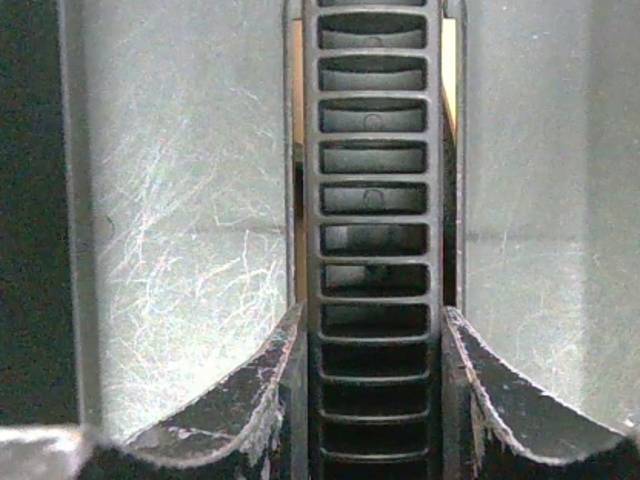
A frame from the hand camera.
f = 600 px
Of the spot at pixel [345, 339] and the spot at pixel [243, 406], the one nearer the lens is the spot at pixel [243, 406].
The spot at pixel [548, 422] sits 7.7 cm from the camera.
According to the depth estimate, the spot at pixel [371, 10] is 12.2 cm from the camera.
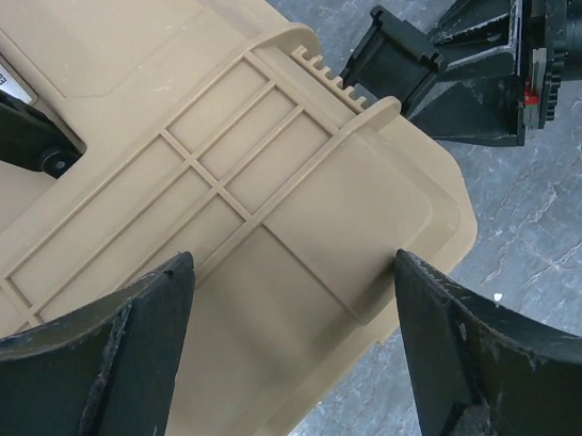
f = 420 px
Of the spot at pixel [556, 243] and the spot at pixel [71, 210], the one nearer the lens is the spot at pixel [71, 210].
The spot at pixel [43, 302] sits 16.5 cm from the camera.
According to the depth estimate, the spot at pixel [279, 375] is 15.9 cm from the camera.
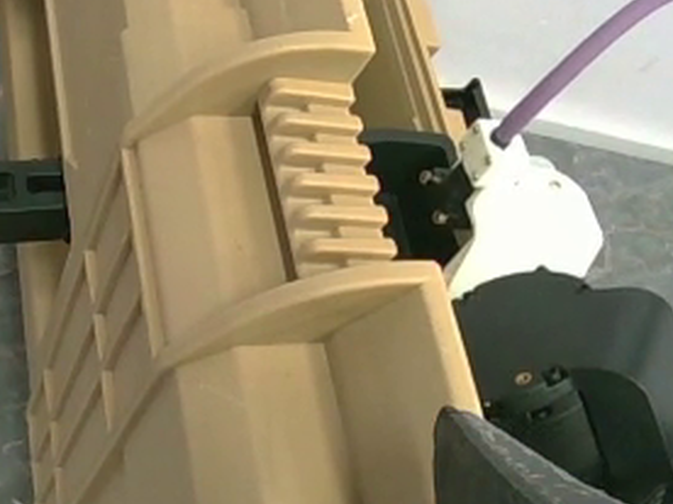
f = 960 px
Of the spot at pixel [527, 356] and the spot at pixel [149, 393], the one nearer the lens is the spot at pixel [149, 393].
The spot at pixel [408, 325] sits 17.8 cm from the camera.
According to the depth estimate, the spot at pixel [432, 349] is 17.4 cm from the camera.
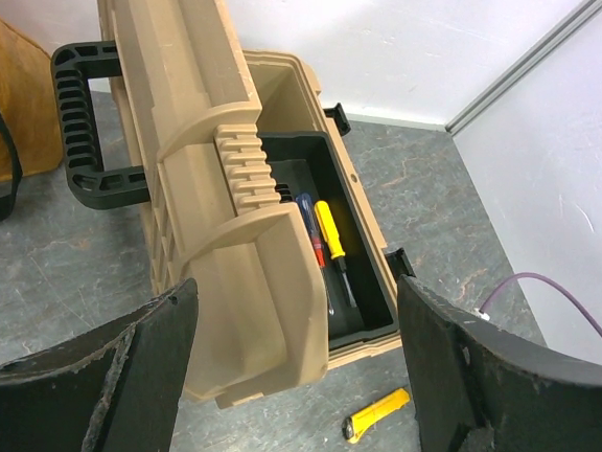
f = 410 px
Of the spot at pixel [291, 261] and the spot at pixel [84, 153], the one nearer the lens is the spot at pixel [291, 261].
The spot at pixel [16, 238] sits 50.7 cm from the camera.
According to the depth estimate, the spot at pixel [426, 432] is 11.2 cm from the camera.
